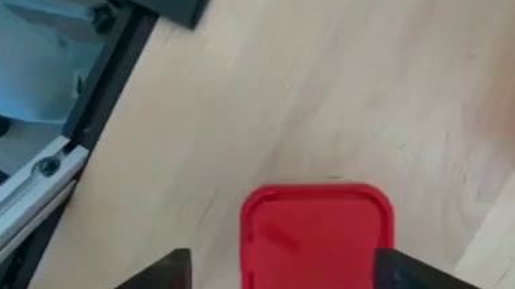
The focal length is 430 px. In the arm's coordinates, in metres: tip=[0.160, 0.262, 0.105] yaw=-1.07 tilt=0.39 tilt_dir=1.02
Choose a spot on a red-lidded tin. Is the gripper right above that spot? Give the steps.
Red-lidded tin: at (318, 281)
Spot straight below the gripper: (288, 249)
Offset right in the image ≈ 0.009 m
Offset up in the image ≈ -0.010 m
Image right, in the arm's axes = (cos(yaw), sin(yaw)) = (cos(-1.07), sin(-1.07)) = (0.480, -0.877)
Image up, in the arm's axes = (-sin(yaw), cos(yaw)) = (0.877, 0.480)
Move = offset right × image right + offset up × image up = 0.009 × (0.480, -0.877) + (-0.010) × (0.877, 0.480) = (-0.004, -0.013) m
Goal = tip + move = (0.160, 0.262) + (-0.004, -0.013) = (0.156, 0.249) m
Distance to move = √((-0.004)² + (-0.013)²) = 0.014 m
Lined up (within 0.02 m)? 0.014 < 0.02, so yes
